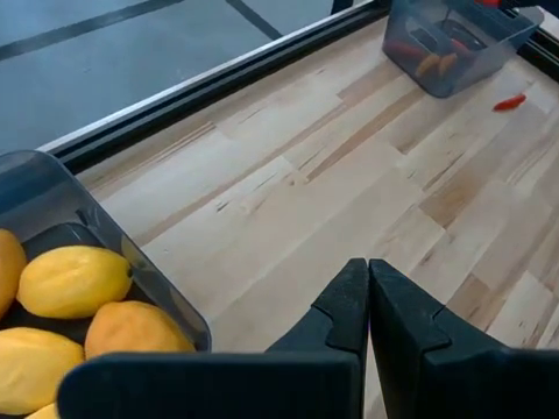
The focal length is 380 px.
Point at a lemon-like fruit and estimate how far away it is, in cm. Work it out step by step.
Position in the image: (76, 279)
Endpoints: (74, 246), (74, 318)
Size in pixels = 318 − 246 = 72 px
Physical size ≈ 4.9 cm
Distance = focal length × physical size / size in pixels = 380 × 4.9 / 72 = 25.9 cm
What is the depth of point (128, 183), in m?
0.34
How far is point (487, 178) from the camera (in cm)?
44.9
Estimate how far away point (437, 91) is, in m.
0.49
